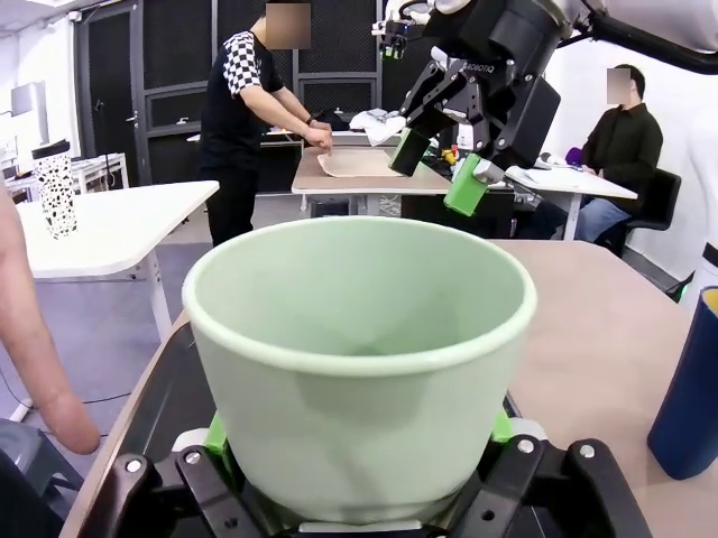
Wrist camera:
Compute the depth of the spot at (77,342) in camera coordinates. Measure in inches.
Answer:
71.3 in or so.
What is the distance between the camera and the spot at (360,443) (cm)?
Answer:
I'd say 7.1 cm.
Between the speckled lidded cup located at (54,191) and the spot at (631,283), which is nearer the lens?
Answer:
The spot at (631,283) is closer to the camera.
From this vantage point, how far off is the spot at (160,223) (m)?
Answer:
The camera is 0.701 m from the spot at (160,223).
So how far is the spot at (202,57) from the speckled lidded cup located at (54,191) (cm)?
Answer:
Best guess: 398.6 cm.
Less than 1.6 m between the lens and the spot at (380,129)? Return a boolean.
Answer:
false
